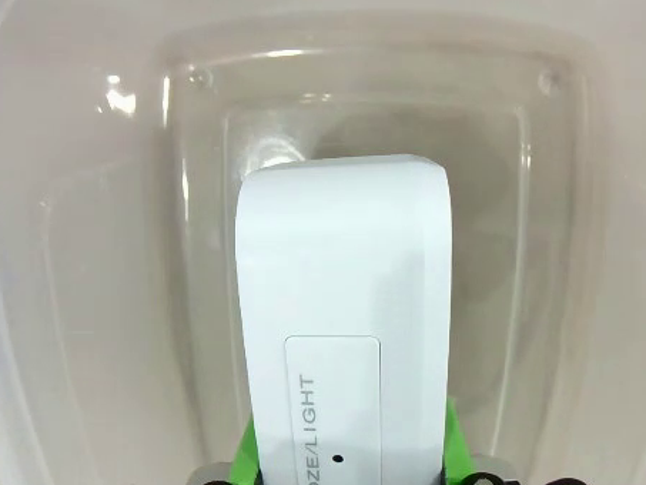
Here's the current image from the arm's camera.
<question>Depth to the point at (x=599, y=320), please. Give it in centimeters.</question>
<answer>approximately 18.2 cm</answer>
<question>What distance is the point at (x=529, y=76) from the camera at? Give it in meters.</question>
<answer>approximately 0.172 m</answer>
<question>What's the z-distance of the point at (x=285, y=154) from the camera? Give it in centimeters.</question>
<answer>approximately 19.5 cm</answer>
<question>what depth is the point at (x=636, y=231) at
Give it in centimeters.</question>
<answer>approximately 15.5 cm</answer>
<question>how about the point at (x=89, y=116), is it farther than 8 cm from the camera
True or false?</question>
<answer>true</answer>
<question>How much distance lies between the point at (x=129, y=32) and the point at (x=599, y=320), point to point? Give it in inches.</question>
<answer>approximately 8.1 in</answer>
